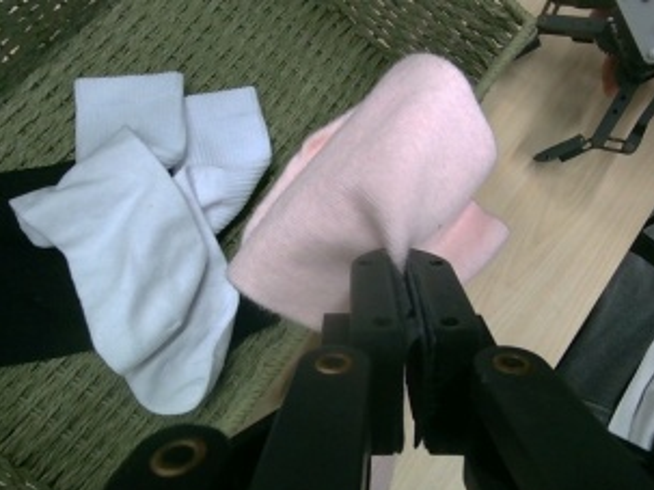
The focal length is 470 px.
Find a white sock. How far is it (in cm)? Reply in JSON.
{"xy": [124, 102], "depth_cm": 30.7}
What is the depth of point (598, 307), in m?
0.46
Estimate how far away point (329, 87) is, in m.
0.35
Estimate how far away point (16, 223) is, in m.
0.28
